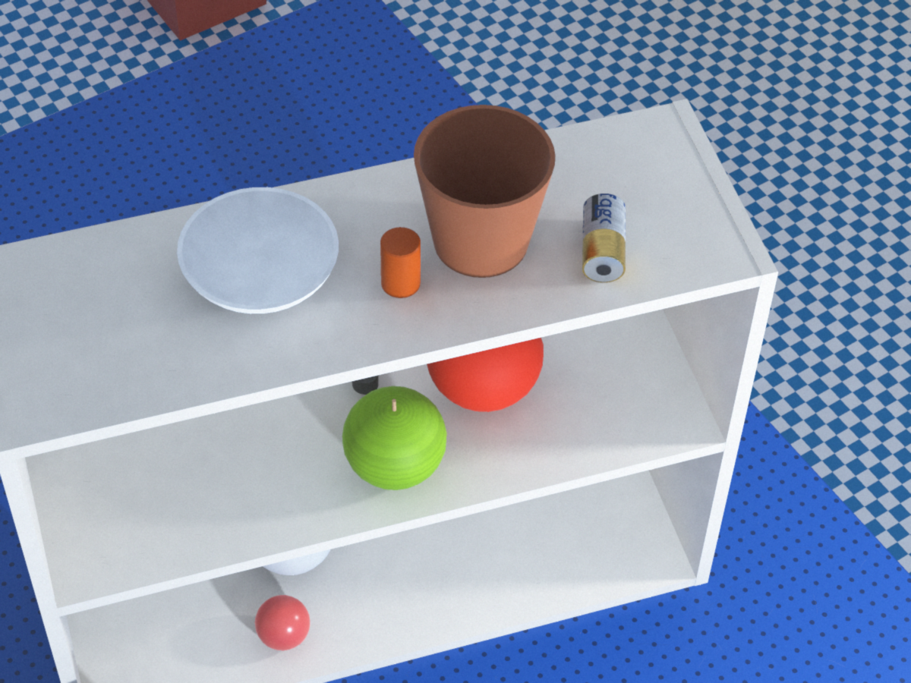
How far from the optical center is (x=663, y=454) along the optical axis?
1.342 metres

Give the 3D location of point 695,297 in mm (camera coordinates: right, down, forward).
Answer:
(146, -27, 1206)

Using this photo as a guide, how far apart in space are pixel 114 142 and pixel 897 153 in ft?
4.365

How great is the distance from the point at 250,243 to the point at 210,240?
2.5 centimetres

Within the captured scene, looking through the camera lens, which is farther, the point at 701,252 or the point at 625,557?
the point at 625,557

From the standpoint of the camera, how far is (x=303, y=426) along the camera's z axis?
1.351 metres

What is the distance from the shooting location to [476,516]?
1518 mm

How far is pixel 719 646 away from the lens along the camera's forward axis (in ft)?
4.806

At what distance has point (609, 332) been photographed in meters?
1.405

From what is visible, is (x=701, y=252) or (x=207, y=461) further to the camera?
(x=207, y=461)

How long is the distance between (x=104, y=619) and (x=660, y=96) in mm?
1542

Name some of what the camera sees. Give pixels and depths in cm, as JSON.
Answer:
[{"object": "battery", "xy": [603, 237], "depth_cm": 119.1}, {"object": "cylinder", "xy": [400, 262], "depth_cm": 116.6}]

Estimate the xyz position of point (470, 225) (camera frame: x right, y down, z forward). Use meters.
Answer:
(0.009, -0.067, 1.154)

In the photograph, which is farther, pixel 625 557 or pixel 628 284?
pixel 625 557

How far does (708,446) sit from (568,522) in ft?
0.662

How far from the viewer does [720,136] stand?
274.7cm

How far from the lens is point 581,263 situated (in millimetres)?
1212

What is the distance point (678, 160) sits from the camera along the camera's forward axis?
126.6cm
